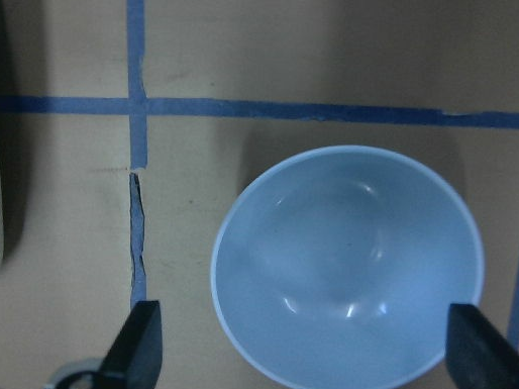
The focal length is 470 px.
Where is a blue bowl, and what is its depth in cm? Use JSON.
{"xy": [345, 253], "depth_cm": 28.2}
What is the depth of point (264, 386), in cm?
31.5
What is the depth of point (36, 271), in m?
0.30
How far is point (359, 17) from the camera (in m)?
0.26
